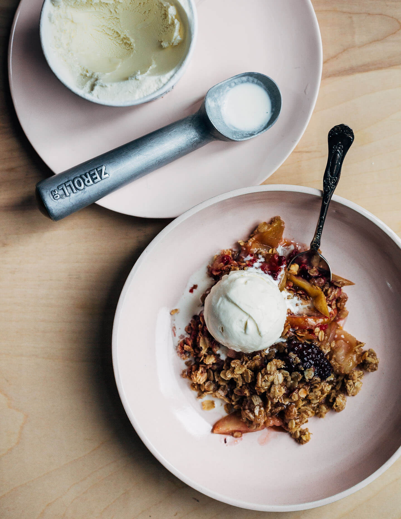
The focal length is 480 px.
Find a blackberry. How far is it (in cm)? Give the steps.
Pixel: (305, 358)
Opposite edges: (284, 349), (332, 370)
Span in pixels = √((332 - 284)² + (370 - 349)²) = 52 px
True span ≈ 3.7 cm
Distance from the camera = focal length · true span / span in pixels = 480 · 3.7 / 52 = 34.2 cm
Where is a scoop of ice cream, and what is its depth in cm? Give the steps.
Pixel: (246, 312)
Opposite edges: (215, 285), (277, 340)
Span in pixels = √((277 - 215)² + (340 - 285)²) = 83 px
True span ≈ 5.6 cm
Distance from the camera = focal length · true span / span in pixels = 480 · 5.6 / 83 = 32.4 cm
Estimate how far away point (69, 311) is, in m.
0.360
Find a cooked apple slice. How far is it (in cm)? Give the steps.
Pixel: (232, 425)
Opposite edges: (214, 425), (264, 426)
Span in pixels = √((264 - 214)² + (426 - 425)²) = 50 px
True span ≈ 3.8 cm
Distance from the camera = focal length · true span / span in pixels = 480 · 3.8 / 50 = 36.5 cm
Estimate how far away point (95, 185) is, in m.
0.313
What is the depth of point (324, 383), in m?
0.337
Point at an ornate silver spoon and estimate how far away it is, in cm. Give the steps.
Pixel: (330, 183)
Opposite edges: (311, 266), (344, 124)
Span in pixels = √((344 - 311)² + (266 - 124)²) = 146 px
True span ≈ 9.9 cm
Distance from the camera = focal length · true span / span in pixels = 480 · 9.9 / 146 = 32.5 cm
